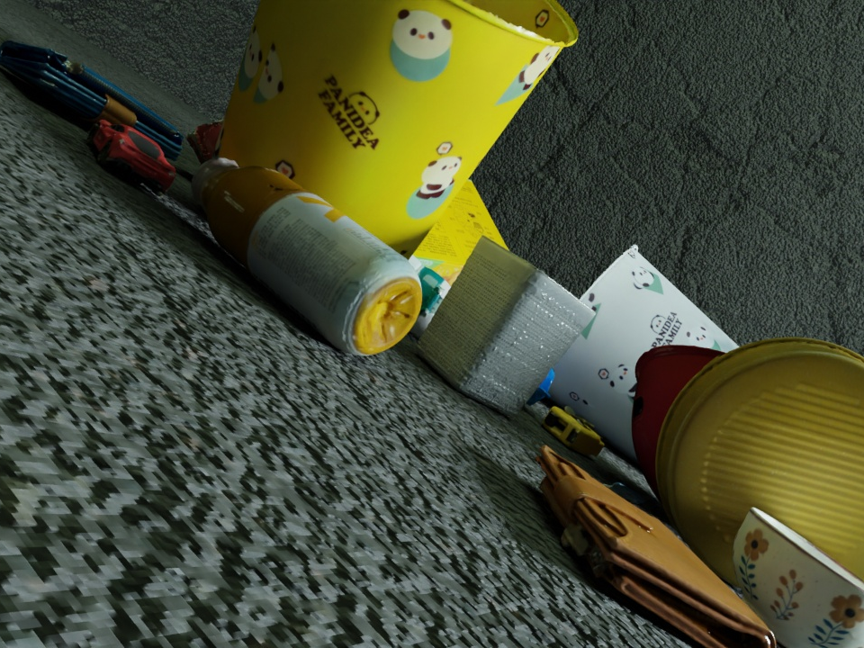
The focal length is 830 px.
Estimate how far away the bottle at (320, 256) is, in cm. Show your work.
Edges: (200, 166), (407, 333)
True span ≈ 17.1 cm
Apparent span = √((407 − 200)² + (333 − 166)²) = 266 px
Depth = focal length × true span ÷ apparent span = 830 × 17.1 ÷ 266 = 53.4 cm
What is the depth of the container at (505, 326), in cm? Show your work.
Edges: (539, 269), (458, 390)
True span ≈ 12.1 cm
Apparent span = √((539 − 458)² + (390 − 269)²) = 146 px
Depth = focal length × true span ÷ apparent span = 830 × 12.1 ÷ 146 = 68.8 cm
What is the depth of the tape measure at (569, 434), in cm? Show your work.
Edges: (545, 415), (601, 451)
True span ≈ 6.3 cm
Apparent span = √((601 − 545)² + (451 − 415)²) = 67 px
Depth = focal length × true span ÷ apparent span = 830 × 6.3 ÷ 67 = 78.0 cm
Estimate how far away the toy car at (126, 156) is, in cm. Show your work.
Edges: (91, 130), (173, 181)
True span ≈ 7.1 cm
Apparent span = √((173 − 91)² + (181 − 130)²) = 97 px
Depth = focal length × true span ÷ apparent span = 830 × 7.1 ÷ 97 = 60.8 cm
